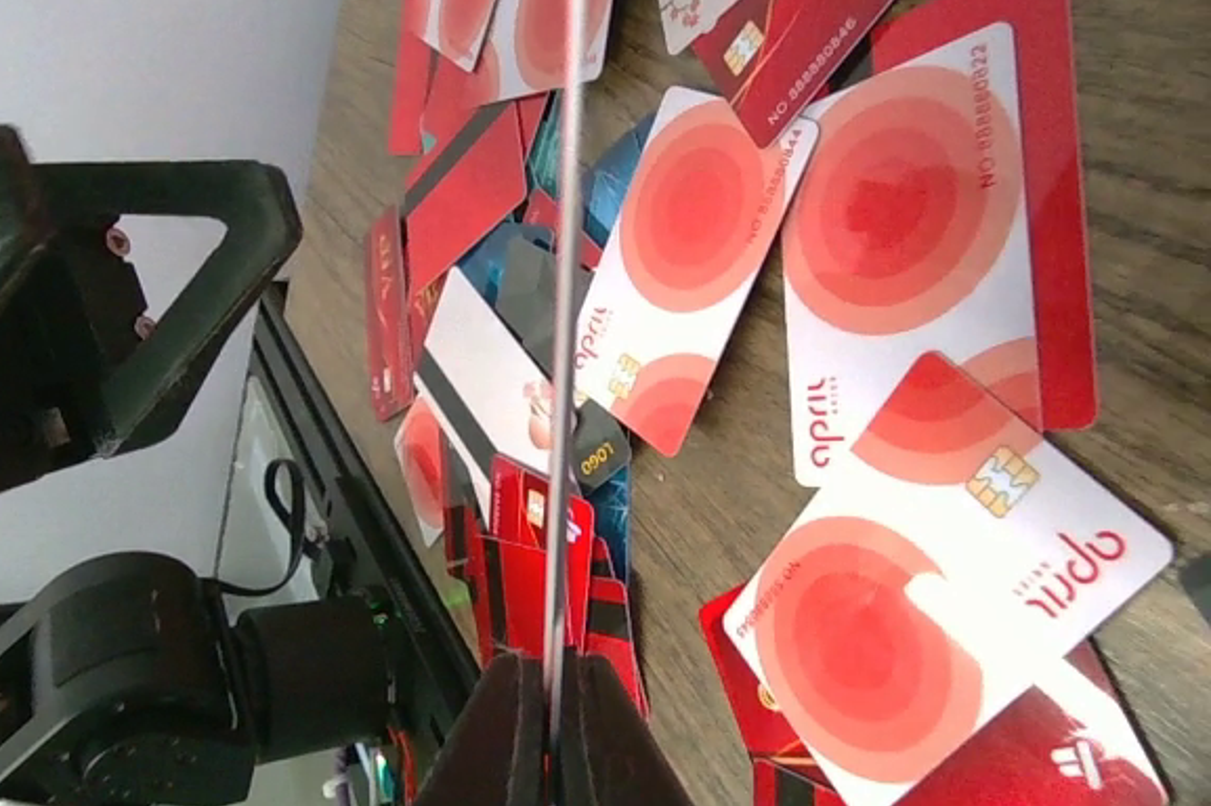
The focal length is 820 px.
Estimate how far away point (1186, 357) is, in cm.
12.6
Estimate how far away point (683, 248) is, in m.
0.210
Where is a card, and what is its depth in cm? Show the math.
Location: (710, 196)
Edge pixels: (615, 415), (738, 123)
Size in pixels = sqrt((738 - 615)^2 + (415 - 123)^2) = 317 px
True size: about 8.0 cm
Depth = focal length * true size / size in pixels = 820 * 8.0 / 317 = 20.7 cm
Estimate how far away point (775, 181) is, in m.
0.189
